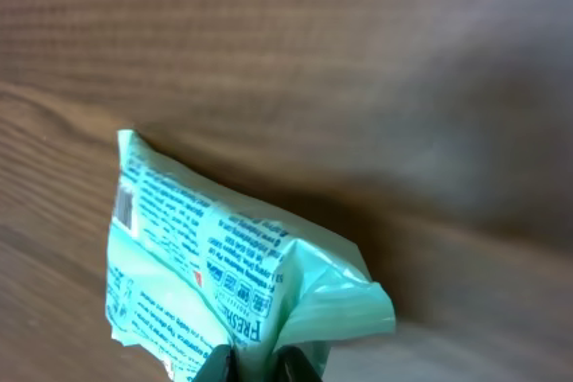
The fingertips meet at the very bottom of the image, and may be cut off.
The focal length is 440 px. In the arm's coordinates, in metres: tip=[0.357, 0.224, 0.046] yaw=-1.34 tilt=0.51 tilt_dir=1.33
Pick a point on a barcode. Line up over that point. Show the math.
Barcode: at (124, 194)
Going straight down, the gripper lands at: (256, 370)
Gap right in the picture ≈ -0.073 m
Gap up in the picture ≈ 0.027 m
Picture right, in the arm's axes = (cos(yaw), sin(yaw)) = (cos(-1.34), sin(-1.34)) = (0.229, -0.973)
Picture up, in the arm's axes = (-sin(yaw), cos(yaw)) = (0.973, 0.229)
Move = gap right × picture right + gap up × picture up = -0.073 × (0.229, -0.973) + 0.027 × (0.973, 0.229) = (0.010, 0.077) m
New position = tip + move = (0.357, 0.224) + (0.010, 0.077) = (0.367, 0.301) m
Distance to move = √(0.010² + 0.077²) = 0.078 m
Lined up to begin with (within 0.02 m)? 0.078 ≥ 0.02, so no
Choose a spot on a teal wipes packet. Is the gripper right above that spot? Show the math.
Teal wipes packet: at (232, 273)
Going straight down, the gripper lands at: (256, 370)
Gap right in the picture ≈ -0.014 m
Gap up in the picture ≈ 0.016 m
Picture right, in the arm's axes = (cos(yaw), sin(yaw)) = (cos(-1.34), sin(-1.34)) = (0.229, -0.973)
Picture up, in the arm's axes = (-sin(yaw), cos(yaw)) = (0.973, 0.229)
Move = gap right × picture right + gap up × picture up = -0.014 × (0.229, -0.973) + 0.016 × (0.973, 0.229) = (0.012, 0.017) m
New position = tip + move = (0.357, 0.224) + (0.012, 0.017) = (0.369, 0.241) m
Distance to move = √(0.012² + 0.017²) = 0.021 m
Lined up (within 0.02 m)? 0.021 ≥ 0.02, so no
